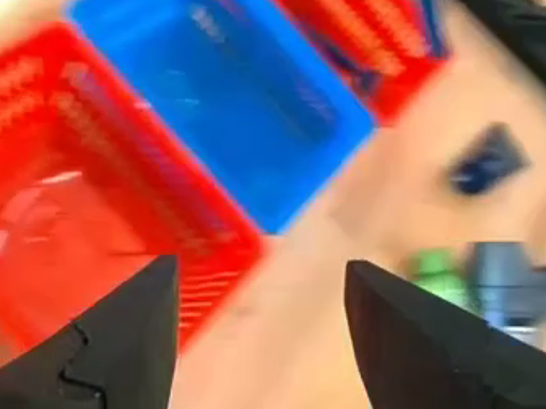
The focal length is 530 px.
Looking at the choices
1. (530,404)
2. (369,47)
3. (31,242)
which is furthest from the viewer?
(369,47)

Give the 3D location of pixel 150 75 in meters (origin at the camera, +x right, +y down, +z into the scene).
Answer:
(-0.084, -0.088, 0.351)

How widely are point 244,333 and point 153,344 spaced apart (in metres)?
0.263

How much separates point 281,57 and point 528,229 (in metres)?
0.291

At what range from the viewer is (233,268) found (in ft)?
0.927

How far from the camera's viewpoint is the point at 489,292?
0.383 meters

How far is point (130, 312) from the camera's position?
0.077 meters

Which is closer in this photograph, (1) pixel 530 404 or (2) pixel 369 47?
(1) pixel 530 404

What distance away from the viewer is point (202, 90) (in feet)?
1.180

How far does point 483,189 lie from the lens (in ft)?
1.552

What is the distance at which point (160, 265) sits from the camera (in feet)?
0.330

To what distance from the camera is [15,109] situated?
0.276 m

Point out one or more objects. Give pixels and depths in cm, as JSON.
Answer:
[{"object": "red basket", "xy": [43, 184], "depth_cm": 29.0}]

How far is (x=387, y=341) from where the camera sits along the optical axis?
0.089 metres

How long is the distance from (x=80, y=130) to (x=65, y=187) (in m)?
0.034

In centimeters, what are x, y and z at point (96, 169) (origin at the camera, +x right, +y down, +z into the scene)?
(-10.5, -2.1, 30.3)

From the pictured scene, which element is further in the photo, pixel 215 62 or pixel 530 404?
pixel 215 62

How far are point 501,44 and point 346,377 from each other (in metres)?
0.403
